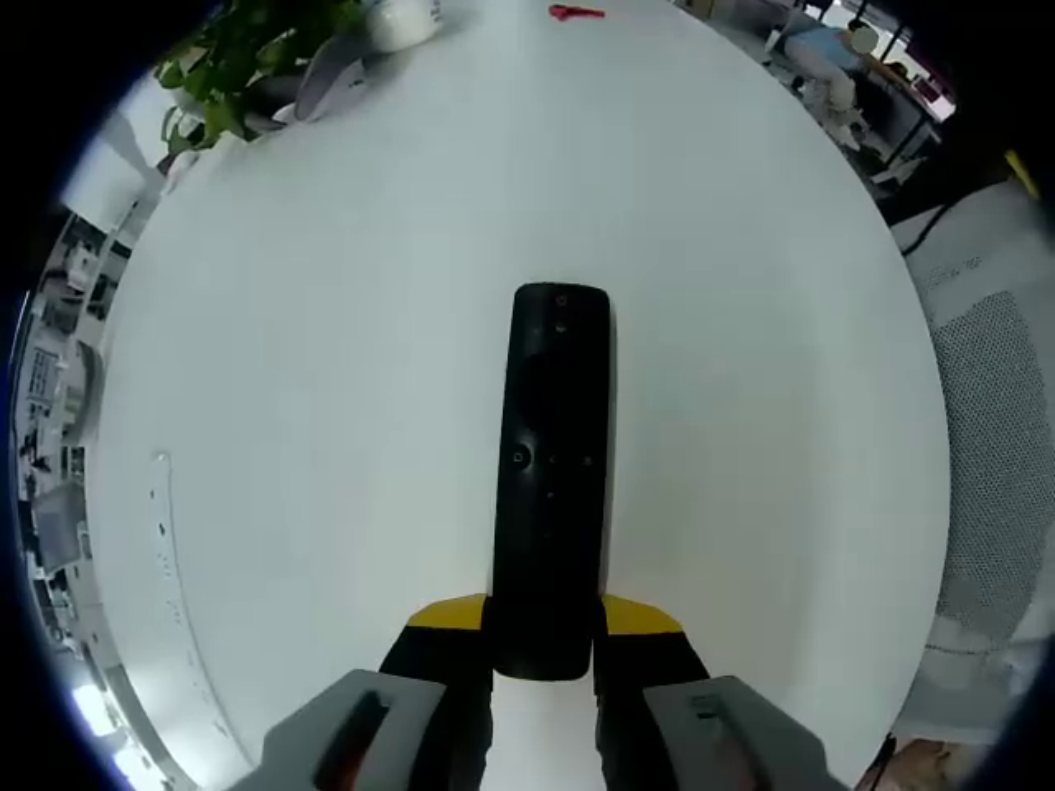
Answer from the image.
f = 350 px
Give me the width of the long black remote control at 539,618, please.
a. 2.5 inches
b. 1.4 inches
=> b
